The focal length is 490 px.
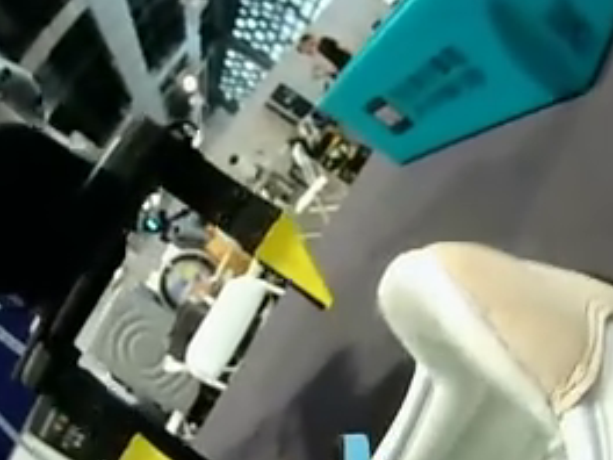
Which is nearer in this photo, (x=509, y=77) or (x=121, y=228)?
(x=121, y=228)

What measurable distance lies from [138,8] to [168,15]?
0.514 m

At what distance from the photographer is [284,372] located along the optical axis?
22.38 inches

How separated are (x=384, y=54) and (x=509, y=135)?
0.144m

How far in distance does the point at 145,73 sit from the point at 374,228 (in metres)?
7.553

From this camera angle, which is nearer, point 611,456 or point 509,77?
point 611,456

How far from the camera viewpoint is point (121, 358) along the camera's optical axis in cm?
293.7

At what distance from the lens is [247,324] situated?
1.773 meters

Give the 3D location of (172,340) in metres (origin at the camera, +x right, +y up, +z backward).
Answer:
(-0.729, -0.576, -2.524)

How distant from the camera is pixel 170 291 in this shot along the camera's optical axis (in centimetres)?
306.3

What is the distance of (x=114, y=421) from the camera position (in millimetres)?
178

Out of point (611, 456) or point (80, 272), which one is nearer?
point (611, 456)

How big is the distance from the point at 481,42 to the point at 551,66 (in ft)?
0.191

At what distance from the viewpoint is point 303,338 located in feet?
1.920

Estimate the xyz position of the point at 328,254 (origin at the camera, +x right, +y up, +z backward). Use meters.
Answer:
(0.033, -0.036, -0.727)

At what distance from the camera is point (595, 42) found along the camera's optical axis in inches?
12.60

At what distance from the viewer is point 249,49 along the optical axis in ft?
24.610

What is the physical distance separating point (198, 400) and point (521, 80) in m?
3.074

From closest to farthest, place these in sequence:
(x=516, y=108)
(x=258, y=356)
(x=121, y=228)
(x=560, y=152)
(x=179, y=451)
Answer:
(x=179, y=451) < (x=121, y=228) < (x=560, y=152) < (x=516, y=108) < (x=258, y=356)

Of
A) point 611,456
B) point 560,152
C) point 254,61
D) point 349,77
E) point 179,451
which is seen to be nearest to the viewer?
point 611,456

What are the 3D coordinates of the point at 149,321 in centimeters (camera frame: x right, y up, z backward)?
(-100.8, -55.9, -297.2)

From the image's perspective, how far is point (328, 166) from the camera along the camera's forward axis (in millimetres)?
4674

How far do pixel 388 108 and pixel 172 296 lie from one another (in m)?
2.735
